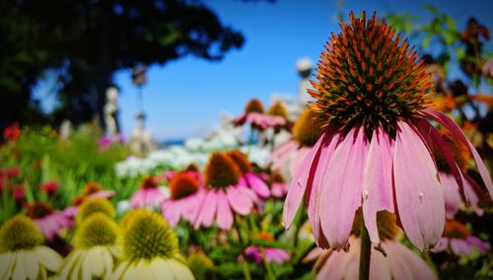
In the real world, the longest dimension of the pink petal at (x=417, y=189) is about 3.5 cm.
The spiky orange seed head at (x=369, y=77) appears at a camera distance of 15.1 cm.
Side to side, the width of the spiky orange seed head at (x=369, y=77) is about 3.7 cm.
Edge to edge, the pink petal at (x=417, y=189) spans 1.2 cm.
